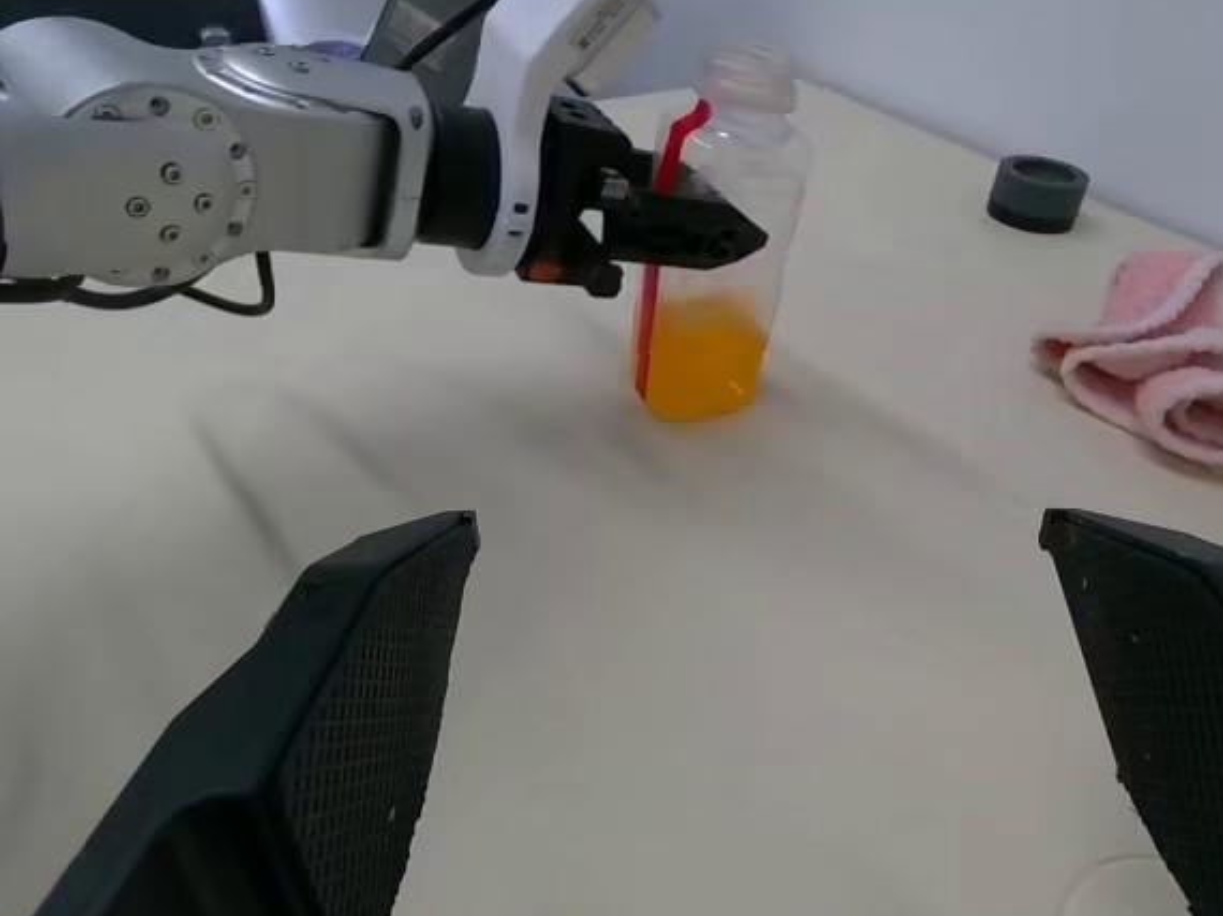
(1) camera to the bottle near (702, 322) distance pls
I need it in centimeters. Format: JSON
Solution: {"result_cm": 36.8}
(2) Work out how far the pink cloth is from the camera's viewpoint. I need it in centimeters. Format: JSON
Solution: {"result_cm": 41.5}
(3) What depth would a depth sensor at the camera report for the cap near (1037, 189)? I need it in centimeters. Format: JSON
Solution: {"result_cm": 59.2}
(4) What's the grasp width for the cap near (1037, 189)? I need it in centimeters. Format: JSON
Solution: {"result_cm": 6.2}
